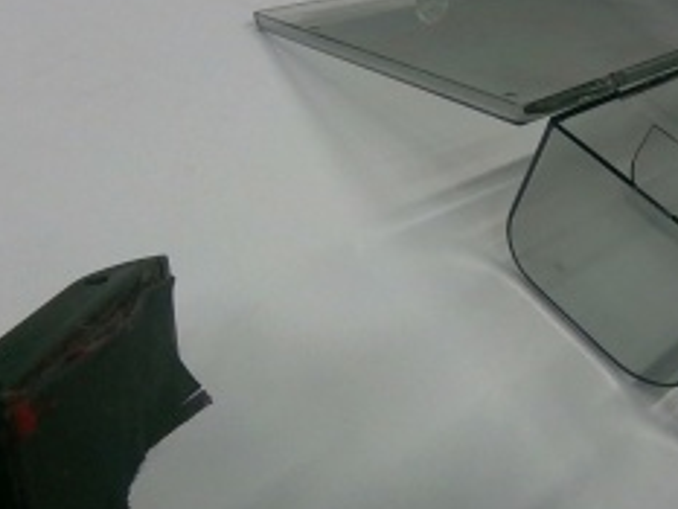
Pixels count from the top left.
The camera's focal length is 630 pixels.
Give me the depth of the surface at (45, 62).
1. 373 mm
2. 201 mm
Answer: 2
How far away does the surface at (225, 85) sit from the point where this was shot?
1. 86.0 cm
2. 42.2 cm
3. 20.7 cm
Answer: 3
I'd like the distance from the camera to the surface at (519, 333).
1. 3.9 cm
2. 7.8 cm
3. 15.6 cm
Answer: 3
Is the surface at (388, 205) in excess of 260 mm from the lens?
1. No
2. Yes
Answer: 1
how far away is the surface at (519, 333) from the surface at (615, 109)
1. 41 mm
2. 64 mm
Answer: 2
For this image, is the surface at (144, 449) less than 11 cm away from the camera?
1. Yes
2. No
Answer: 1
